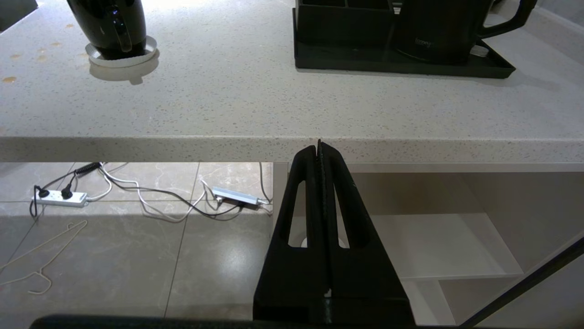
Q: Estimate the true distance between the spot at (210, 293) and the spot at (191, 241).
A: Close to 227 mm.
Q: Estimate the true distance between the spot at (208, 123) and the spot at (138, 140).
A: Close to 73 mm.
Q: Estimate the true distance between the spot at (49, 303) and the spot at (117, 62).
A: Close to 1066 mm.
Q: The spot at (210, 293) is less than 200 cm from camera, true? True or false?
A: True.
